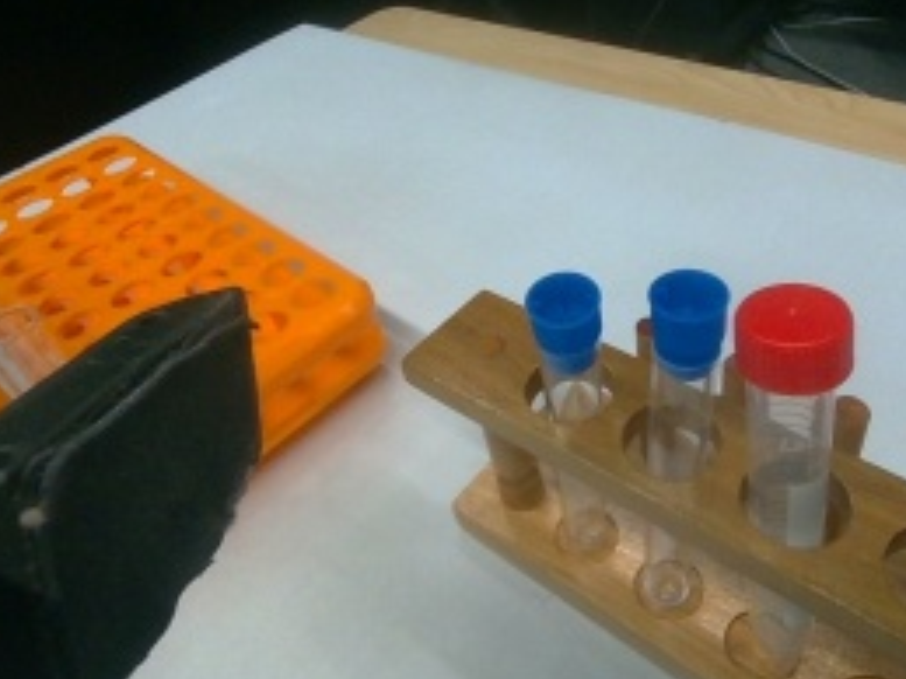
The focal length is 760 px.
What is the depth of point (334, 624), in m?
0.242
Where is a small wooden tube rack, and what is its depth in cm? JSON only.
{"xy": [900, 526], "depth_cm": 15.2}
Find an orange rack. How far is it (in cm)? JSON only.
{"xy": [99, 236], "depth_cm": 34.3}
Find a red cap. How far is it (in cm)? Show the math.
Position in the image: (792, 320)
Edge pixels: (736, 339), (851, 339)
Span in the image = 851 - 736 = 115 px
Real span ~ 1.9 cm
Distance = focal length * real span / span in the image = 760 * 1.9 / 115 = 12.6 cm
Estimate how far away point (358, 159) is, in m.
0.465
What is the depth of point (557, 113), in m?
0.475
